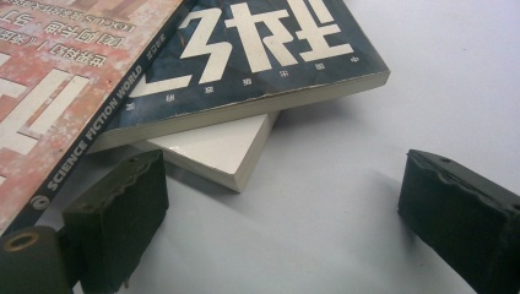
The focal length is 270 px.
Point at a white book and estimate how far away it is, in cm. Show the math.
Pixel: (215, 150)
Edges: (205, 128), (217, 183)
Size in pixels = sqrt((217 - 205)**2 + (183 - 128)**2) = 56 px
Physical size ~ 2.0 cm
Distance = focal length * physical size / size in pixels = 270 * 2.0 / 56 = 9.6 cm
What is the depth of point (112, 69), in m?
0.086
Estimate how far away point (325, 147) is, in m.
0.109
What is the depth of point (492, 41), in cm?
13.7
